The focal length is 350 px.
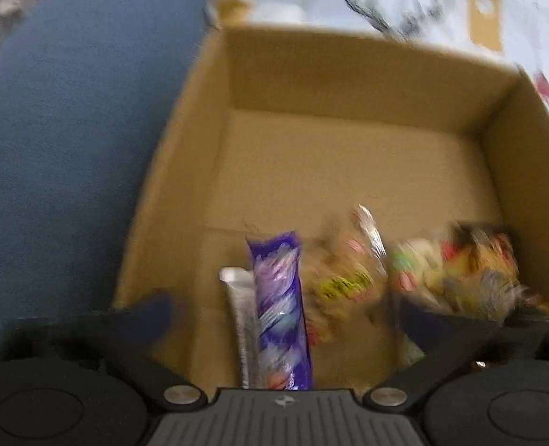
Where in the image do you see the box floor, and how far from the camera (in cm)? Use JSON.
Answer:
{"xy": [344, 166], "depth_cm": 29.8}

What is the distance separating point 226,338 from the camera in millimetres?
230

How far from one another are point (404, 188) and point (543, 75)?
369 mm

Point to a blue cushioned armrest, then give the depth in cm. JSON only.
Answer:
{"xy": [38, 119], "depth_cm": 17.7}

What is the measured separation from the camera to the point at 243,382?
205 millimetres

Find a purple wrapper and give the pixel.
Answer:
(281,308)

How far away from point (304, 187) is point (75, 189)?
0.18 metres

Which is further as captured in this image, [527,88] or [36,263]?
[527,88]

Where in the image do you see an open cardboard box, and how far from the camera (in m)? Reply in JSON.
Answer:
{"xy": [344, 91], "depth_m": 0.292}

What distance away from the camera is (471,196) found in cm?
28.2

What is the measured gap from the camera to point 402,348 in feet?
0.69

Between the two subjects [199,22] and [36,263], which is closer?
[36,263]

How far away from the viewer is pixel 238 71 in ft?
0.93

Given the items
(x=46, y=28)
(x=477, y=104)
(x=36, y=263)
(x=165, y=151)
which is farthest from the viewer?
(x=477, y=104)

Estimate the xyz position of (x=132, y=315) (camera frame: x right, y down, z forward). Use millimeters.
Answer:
(-46, 30, 104)

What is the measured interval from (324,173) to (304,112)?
6.9 centimetres

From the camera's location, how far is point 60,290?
15.8 centimetres

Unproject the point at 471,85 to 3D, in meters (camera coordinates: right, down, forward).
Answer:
(0.173, -0.120, 0.257)

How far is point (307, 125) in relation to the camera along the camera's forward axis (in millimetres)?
318

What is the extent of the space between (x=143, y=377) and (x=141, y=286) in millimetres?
106

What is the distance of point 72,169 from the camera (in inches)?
7.13
